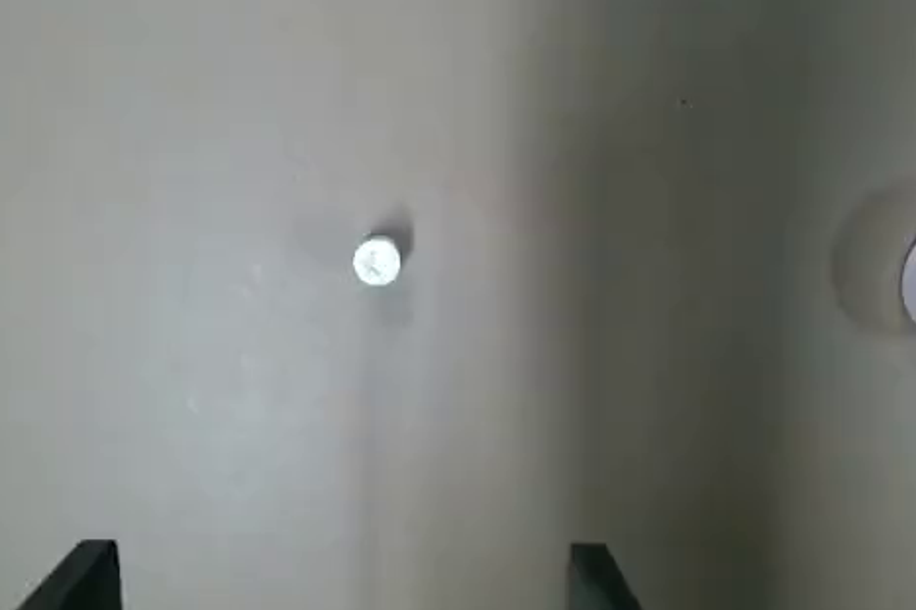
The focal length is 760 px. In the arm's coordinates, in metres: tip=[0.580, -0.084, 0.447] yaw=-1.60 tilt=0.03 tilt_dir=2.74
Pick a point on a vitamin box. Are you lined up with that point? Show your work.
Vitamin box: pixel (377, 259)
Going straight down, the gripper lands at: (395, 282)
Gap right in the picture ≈ -0.012 m
Gap up in the picture ≈ 0.023 m
Picture right, in the arm's axes = (cos(yaw), sin(yaw)) = (cos(-1.60), sin(-1.60)) = (-0.029, -1.000)
Picture up, in the arm's axes = (-sin(yaw), cos(yaw)) = (1.000, -0.029)
Move = gap right × picture right + gap up × picture up = -0.012 × (-0.029, -1.000) + 0.023 × (1.000, -0.029) = (0.023, 0.011) m
Target = tip + move = (0.580, -0.084) + (0.023, 0.011) = (0.603, -0.073) m
Distance to move = √(0.023² + 0.011²) = 0.025 m
Lined up (within 0.02 m)? 0.025 ≥ 0.02, so no
